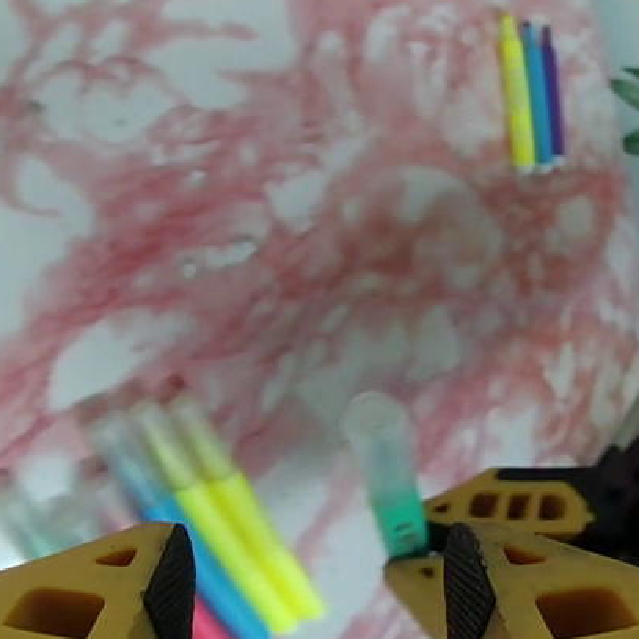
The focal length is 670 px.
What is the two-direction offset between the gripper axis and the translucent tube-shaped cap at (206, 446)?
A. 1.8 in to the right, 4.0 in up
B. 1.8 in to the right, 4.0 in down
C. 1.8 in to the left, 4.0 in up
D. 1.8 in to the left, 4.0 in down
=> D.
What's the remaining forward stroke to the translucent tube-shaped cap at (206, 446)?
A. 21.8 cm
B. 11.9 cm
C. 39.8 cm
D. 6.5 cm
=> B.
